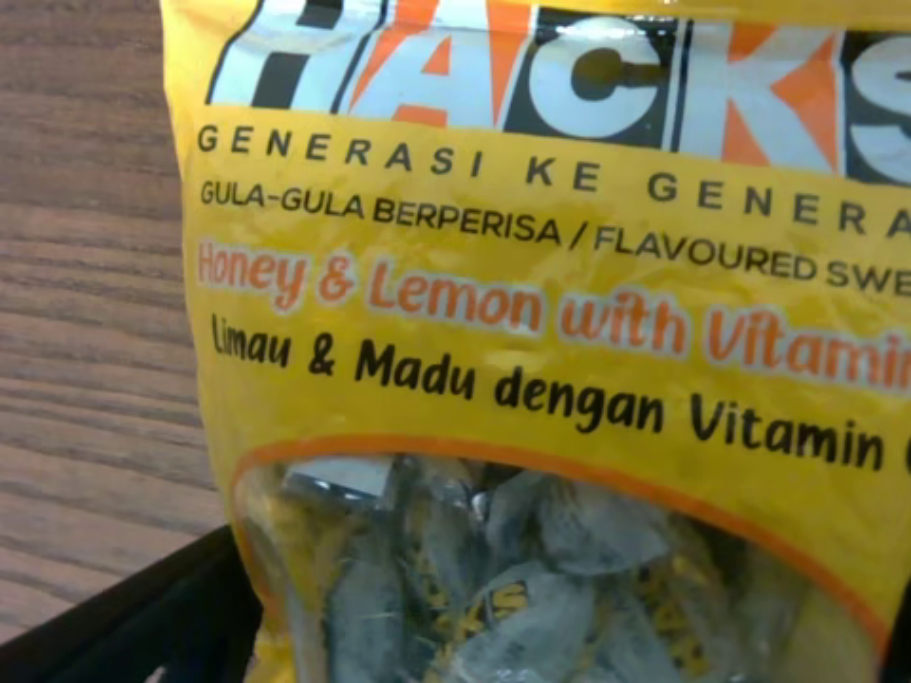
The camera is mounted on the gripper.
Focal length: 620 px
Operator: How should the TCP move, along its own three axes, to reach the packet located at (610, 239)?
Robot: That's 0.9 cm to the right, 5.4 cm up and 1.1 cm back.
